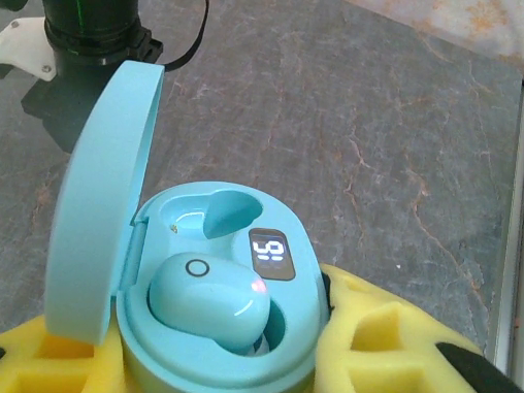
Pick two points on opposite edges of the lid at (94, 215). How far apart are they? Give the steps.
True size ≈ 4.9 cm
Opposite edges: (67, 336), (130, 62)
Size in pixels = √((130 − 67)² + (336 − 62)²) = 281 px
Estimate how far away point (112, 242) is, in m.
0.056
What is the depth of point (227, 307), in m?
0.064
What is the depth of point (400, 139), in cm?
45.2
